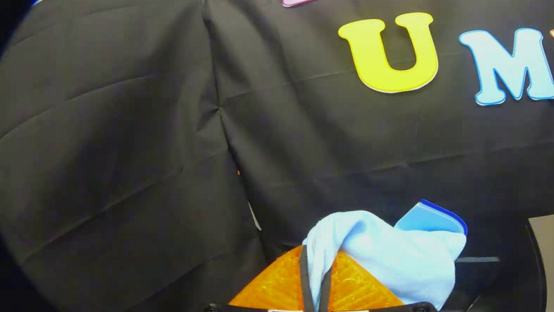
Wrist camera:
Input: What depth does the camera see the surface at (328,170) at in centimeters? Tell me briefly.
Output: Maybe 76.8 centimetres.
Input: Straight-line distance, the surface at (153,90) to the black booth wall seen at (146,141) in centimeters? Tell me briefly.
Output: That's roughly 17.5 centimetres.
Input: Which lies at the greater depth: the surface at (403,150) or the surface at (261,210)? Tell me briefly.
Output: The surface at (261,210) lies farther out.
Input: Work out how far the black booth wall seen at (146,141) is from the camera's viewpoint. Answer in centimeters. Tell me briefly.
Output: Approximately 59.2 centimetres.
Input: Please estimate how far the surface at (450,34) lies from the surface at (403,150). Answer in centimeters. Tell me briefly.
Output: They're about 49.9 centimetres apart.
Input: Give the depth of the surface at (450,34) relative to the camera. Answer in centimeters. Tell me briefly.
Output: Somewhere near 46.3 centimetres.
Input: camera to the surface at (153,90) distance pls
Answer in centimeters. Tell me briefly.
Output: I'd estimate 59.7 centimetres.
